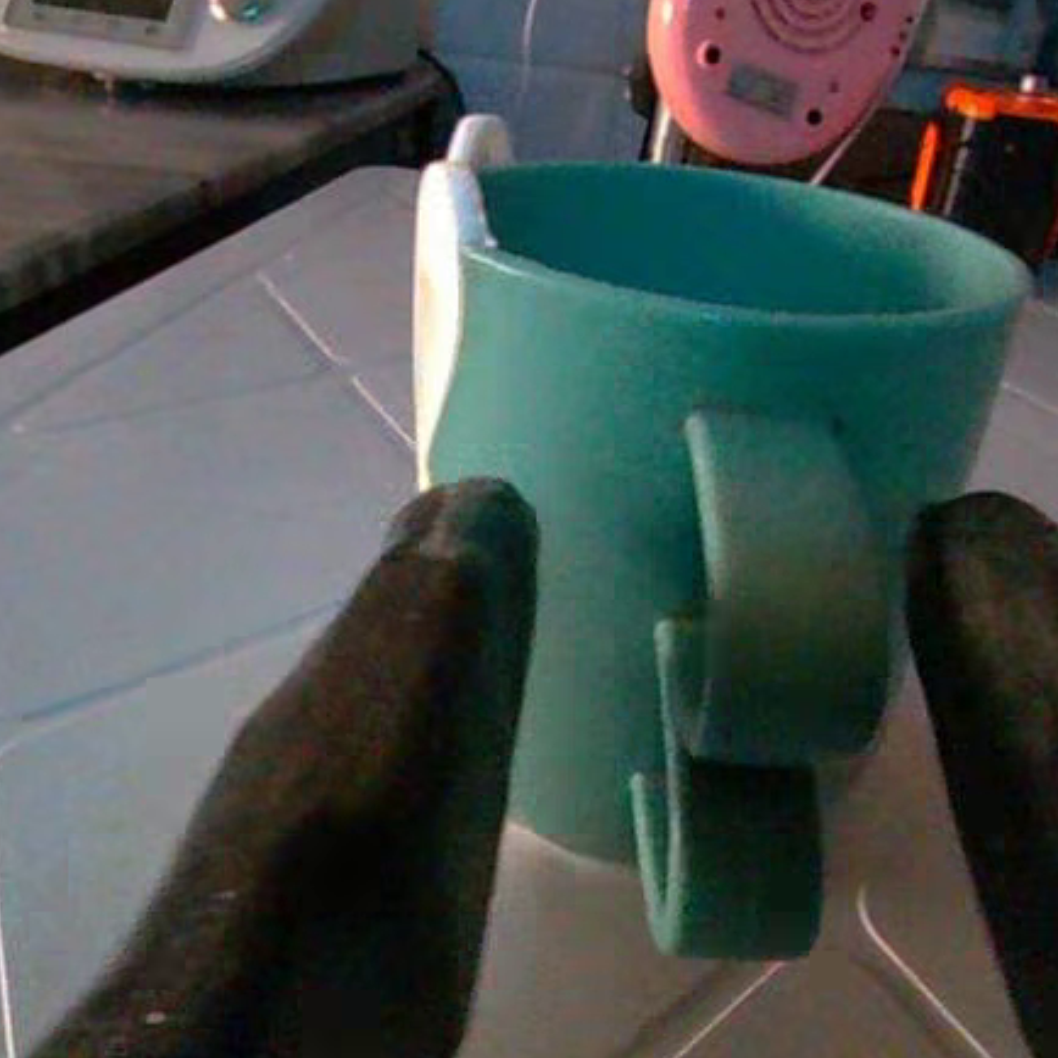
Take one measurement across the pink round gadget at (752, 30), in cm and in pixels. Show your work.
True size: about 12.9 cm
Opposite edges: (649, 30), (912, 30)
Apparent size = 912 - 649 = 263 px
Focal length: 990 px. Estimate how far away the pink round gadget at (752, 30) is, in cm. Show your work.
Distance = focal length * true size / apparent size = 990 * 12.9 / 263 = 48.6 cm
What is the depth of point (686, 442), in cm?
11.0
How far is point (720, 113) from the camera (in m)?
0.469
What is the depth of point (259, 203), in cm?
53.2
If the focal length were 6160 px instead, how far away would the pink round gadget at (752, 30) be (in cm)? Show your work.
Distance = focal length * true size / apparent size = 6160 * 12.9 / 263 = 302.1 cm
